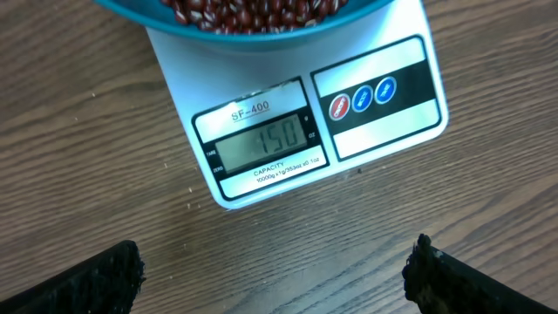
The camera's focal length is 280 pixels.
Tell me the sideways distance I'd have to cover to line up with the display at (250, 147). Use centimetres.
left by 1.7
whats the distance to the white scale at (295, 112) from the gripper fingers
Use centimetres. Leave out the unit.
9.3
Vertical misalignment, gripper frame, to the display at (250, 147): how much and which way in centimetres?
up by 0.3
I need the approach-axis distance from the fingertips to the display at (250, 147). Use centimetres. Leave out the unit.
8.3
